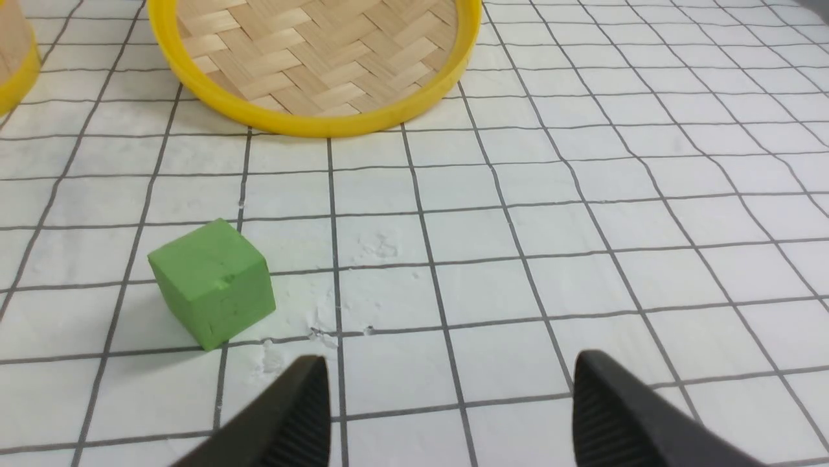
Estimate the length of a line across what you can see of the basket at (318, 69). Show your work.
Real size ≈ 17.7 cm
Opposite edges: (171, 68), (464, 68)
Apparent size = 464 − 171 = 293 px
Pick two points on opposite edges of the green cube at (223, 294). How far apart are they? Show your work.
Real size ≈ 4.5 cm
Opposite edges: (186, 235), (245, 328)
Apparent size = √((245 − 186)² + (328 − 235)²) = 110 px
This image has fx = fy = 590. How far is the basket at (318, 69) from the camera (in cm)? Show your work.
Depth = focal length × real size ÷ apparent size = 590 × 17.7 ÷ 293 = 35.6 cm
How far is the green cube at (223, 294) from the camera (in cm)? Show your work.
Depth = focal length × real size ÷ apparent size = 590 × 4.5 ÷ 110 = 24.1 cm
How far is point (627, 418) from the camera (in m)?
0.09
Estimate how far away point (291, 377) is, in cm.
10.4
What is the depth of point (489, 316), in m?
0.27
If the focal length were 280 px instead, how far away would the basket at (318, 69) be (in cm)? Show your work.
Depth = focal length × real size ÷ apparent size = 280 × 17.7 ÷ 293 = 16.9 cm
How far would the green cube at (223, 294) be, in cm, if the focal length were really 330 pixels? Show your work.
Depth = focal length × real size ÷ apparent size = 330 × 4.5 ÷ 110 = 13.5 cm
